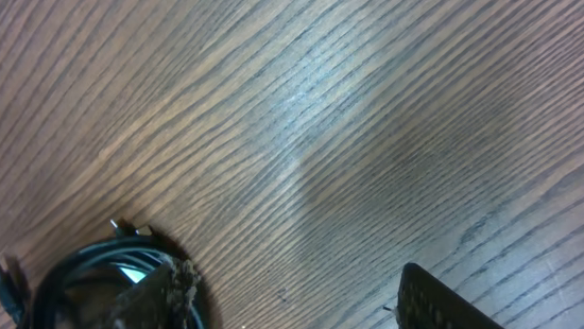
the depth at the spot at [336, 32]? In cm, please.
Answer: 17.8 cm.
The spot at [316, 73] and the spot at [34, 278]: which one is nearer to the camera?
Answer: The spot at [316, 73].
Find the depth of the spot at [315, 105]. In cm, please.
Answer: 18.7 cm.
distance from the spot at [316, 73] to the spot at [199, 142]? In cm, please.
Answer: 8.0 cm.
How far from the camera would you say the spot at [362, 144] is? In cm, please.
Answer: 18.5 cm.
